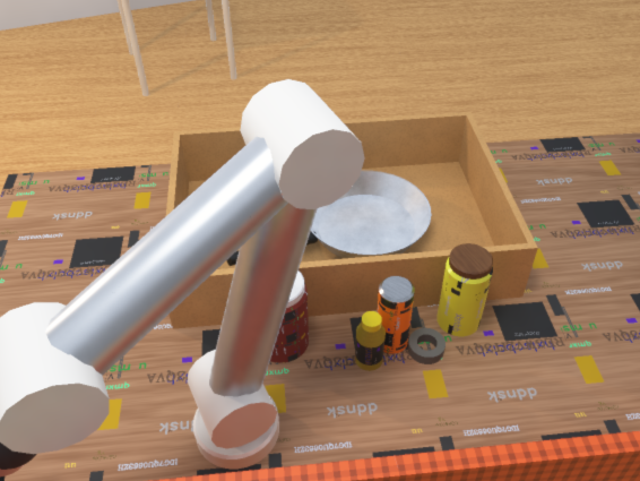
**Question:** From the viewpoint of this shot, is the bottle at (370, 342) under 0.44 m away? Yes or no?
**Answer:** No

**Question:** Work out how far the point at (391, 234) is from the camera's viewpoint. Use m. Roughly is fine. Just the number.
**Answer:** 1.23

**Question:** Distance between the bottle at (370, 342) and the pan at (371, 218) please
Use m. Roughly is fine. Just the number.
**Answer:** 0.35

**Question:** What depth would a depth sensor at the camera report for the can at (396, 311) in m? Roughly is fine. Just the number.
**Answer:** 0.96

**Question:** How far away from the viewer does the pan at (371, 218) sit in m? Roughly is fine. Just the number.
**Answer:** 1.26

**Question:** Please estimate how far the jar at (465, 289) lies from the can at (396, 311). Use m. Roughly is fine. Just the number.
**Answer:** 0.11

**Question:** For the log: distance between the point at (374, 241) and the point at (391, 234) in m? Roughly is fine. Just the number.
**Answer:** 0.04

